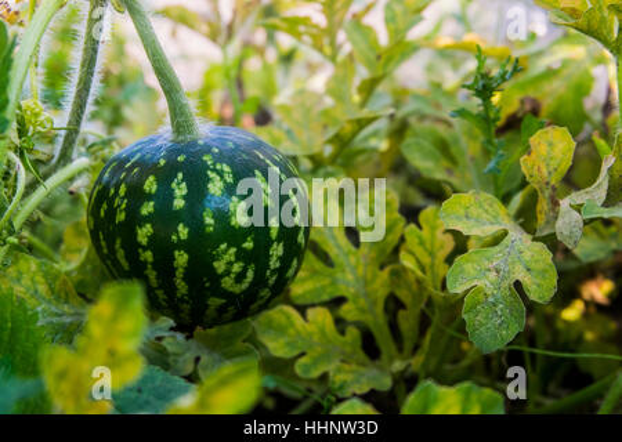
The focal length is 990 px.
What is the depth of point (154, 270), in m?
0.497
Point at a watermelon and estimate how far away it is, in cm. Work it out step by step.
Pixel: (196, 225)
Edge pixels: (97, 181), (296, 272)
Size in the image = sqrt((296 - 97)^2 + (272 - 181)^2) = 219 px
Physical size: about 11.1 cm
Distance from the camera = focal length * physical size / size in the image = 990 * 11.1 / 219 = 50.2 cm
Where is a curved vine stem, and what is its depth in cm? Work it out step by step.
Pixel: (50, 188)
Edge pixels: (14, 221), (86, 158)
Size in the image = sqrt((86 - 14)^2 + (221 - 158)^2) = 96 px
Physical size: about 5.1 cm
Distance from the camera = focal length * physical size / size in the image = 990 * 5.1 / 96 = 52.6 cm
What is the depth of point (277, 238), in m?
0.510
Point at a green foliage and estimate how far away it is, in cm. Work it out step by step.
Pixel: (495, 270)
Edge pixels: (477, 192), (510, 340)
Size in the image = sqrt((510 - 477)^2 + (340 - 192)^2) = 152 px
Physical size: about 7.4 cm
Distance from the camera = focal length * physical size / size in the image = 990 * 7.4 / 152 = 48.2 cm
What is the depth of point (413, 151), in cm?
67.9
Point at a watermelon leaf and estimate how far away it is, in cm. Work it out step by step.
Pixel: (98, 351)
Edge pixels: (60, 409), (141, 287)
Size in the image = sqrt((141 - 60)^2 + (409 - 287)^2) = 146 px
Physical size: about 5.3 cm
Distance from the camera = focal length * physical size / size in the image = 990 * 5.3 / 146 = 35.9 cm
